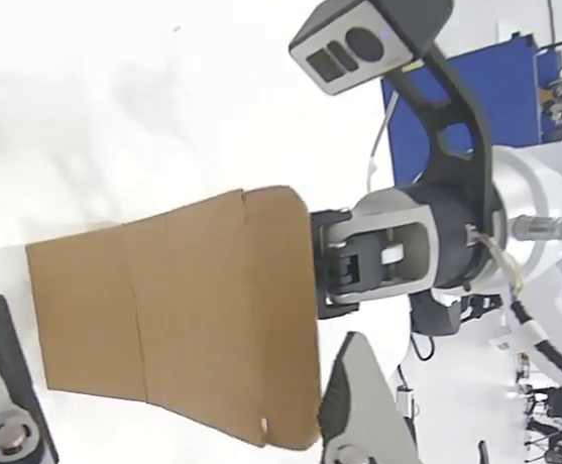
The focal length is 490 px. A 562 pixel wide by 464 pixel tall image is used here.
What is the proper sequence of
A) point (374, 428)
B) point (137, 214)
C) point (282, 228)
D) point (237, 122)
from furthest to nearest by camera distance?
point (237, 122) → point (137, 214) → point (282, 228) → point (374, 428)

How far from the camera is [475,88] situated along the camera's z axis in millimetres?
1523

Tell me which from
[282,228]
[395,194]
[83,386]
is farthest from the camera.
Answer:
[395,194]

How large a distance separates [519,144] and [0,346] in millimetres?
1571

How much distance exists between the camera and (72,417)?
0.25 metres

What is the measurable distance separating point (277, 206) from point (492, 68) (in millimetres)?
1518

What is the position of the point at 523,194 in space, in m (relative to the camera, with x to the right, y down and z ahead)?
(0.120, -0.017, 0.276)

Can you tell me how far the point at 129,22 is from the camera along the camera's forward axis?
0.34 meters

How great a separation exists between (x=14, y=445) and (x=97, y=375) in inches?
5.75

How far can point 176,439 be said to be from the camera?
0.32 metres

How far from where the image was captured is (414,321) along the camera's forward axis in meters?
2.78

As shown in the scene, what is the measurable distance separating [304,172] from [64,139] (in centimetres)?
29.7

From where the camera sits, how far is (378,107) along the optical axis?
747mm

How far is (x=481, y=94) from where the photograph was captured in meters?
1.52

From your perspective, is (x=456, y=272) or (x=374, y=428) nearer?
(x=374, y=428)

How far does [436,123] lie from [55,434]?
0.26 m

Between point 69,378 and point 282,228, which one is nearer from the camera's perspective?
point 282,228

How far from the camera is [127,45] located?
33.4cm

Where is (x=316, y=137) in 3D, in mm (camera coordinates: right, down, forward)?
(36, -99, 571)

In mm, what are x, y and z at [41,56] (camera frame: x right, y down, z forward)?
(-132, -99, 272)

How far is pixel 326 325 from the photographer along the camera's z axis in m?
0.55

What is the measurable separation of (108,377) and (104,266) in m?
0.05

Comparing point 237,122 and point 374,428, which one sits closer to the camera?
point 374,428
